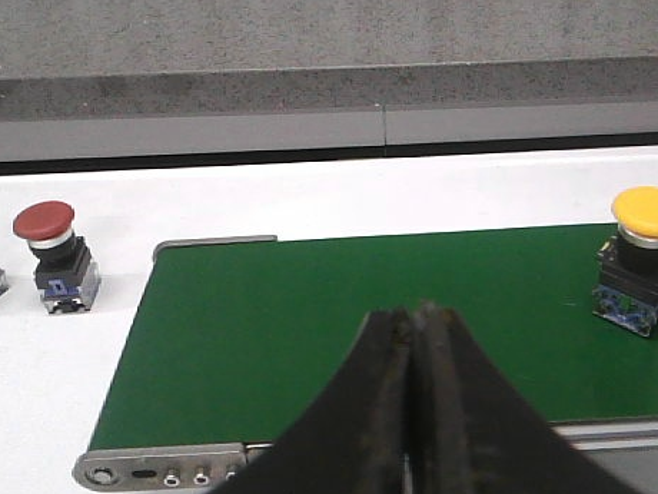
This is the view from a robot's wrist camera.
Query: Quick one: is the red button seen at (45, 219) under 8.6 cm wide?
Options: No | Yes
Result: Yes
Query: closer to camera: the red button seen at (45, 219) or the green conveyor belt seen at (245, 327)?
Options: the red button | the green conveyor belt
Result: the green conveyor belt
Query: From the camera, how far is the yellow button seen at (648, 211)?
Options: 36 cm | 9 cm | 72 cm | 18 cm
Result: 36 cm
